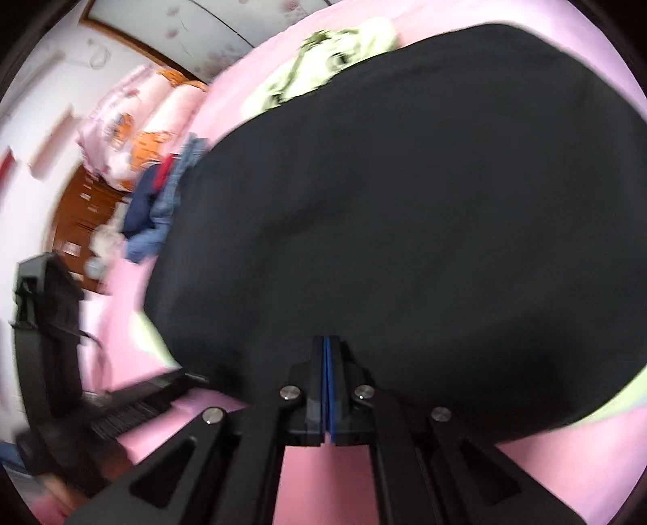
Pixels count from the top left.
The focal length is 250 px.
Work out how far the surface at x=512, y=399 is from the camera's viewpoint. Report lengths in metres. 0.075 m
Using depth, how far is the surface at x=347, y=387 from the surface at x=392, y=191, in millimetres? 102 mm
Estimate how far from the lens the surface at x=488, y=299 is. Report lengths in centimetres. 8.8 cm
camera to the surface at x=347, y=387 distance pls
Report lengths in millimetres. 84 mm
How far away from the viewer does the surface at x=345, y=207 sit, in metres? 0.142 m
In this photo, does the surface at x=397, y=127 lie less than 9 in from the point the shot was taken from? Yes
